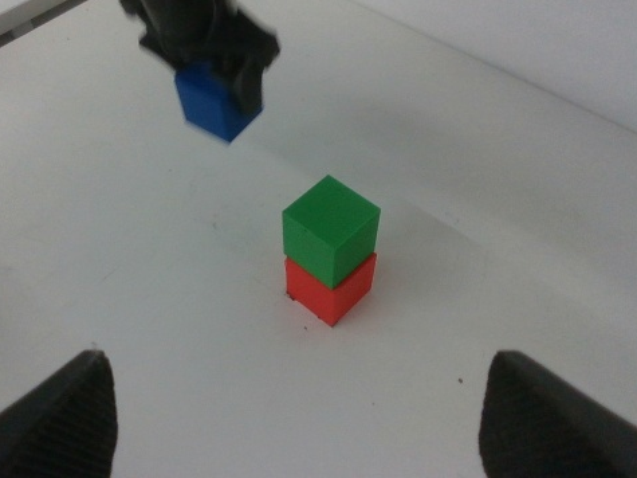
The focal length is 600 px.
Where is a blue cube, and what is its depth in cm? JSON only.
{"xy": [209, 109], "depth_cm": 47.2}
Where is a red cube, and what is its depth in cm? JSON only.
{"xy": [329, 302], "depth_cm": 46.0}
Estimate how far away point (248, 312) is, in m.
0.493
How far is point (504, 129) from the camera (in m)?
0.628
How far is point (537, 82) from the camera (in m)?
0.648
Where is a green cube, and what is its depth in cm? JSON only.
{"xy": [329, 218], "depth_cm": 41.9}
